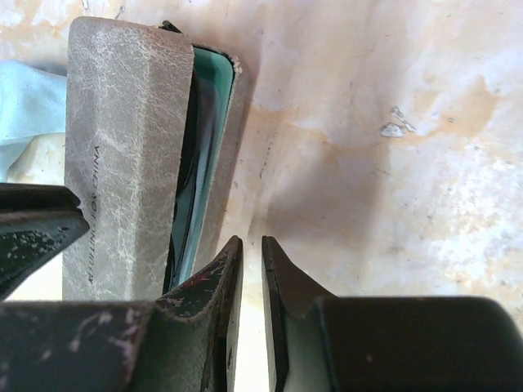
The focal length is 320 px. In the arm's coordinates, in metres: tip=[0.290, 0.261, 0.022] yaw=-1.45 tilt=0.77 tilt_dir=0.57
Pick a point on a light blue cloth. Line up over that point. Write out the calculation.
Light blue cloth: at (28, 106)
Spot straight below the gripper: (261, 236)
Gap right in the image ≈ -0.127 m
Gap up in the image ≈ 0.063 m
Image right, in the arm's axes = (cos(yaw), sin(yaw)) = (cos(-1.45), sin(-1.45)) = (0.121, -0.993)
Image up, in the arm's axes = (-sin(yaw), cos(yaw)) = (0.993, 0.121)
Move = gap right × image right + gap up × image up = -0.127 × (0.121, -0.993) + 0.063 × (0.993, 0.121) = (0.047, 0.134) m
Goal = tip + move = (0.290, 0.261) + (0.047, 0.134) = (0.337, 0.395) m
Length of the move = √(0.047² + 0.134²) = 0.142 m
Lined up before the move (within 0.02 m)? 0.142 ≥ 0.02, so no
